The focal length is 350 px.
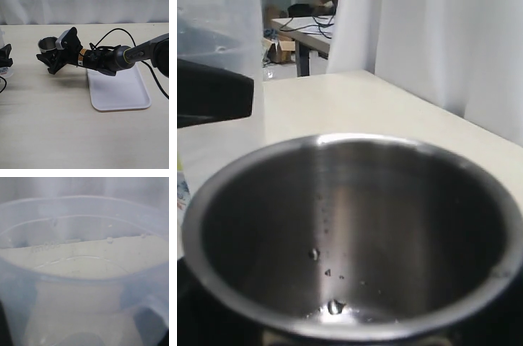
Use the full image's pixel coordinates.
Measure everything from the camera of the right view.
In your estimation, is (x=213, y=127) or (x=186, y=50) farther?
(x=213, y=127)

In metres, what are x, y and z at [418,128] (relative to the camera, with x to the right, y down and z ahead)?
(0.081, -0.053, 0.425)

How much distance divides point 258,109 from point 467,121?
0.295 metres

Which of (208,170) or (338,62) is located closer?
(208,170)

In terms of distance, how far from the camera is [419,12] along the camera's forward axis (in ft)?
1.542

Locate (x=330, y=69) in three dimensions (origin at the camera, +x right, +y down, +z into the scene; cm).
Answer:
(-3.2, -17.5, 59.5)

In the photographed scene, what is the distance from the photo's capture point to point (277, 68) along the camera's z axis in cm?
294.8

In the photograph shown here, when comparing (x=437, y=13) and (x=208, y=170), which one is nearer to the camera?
(x=208, y=170)

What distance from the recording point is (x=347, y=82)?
1.832ft

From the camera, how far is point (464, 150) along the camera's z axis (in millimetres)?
383

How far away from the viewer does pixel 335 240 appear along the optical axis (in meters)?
0.129

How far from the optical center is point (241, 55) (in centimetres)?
20.8

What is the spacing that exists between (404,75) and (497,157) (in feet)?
0.705

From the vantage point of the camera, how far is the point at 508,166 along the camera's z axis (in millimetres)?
359

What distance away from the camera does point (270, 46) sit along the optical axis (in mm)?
3156

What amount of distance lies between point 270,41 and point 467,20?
3.220 m

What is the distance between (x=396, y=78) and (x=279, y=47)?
291.0 cm
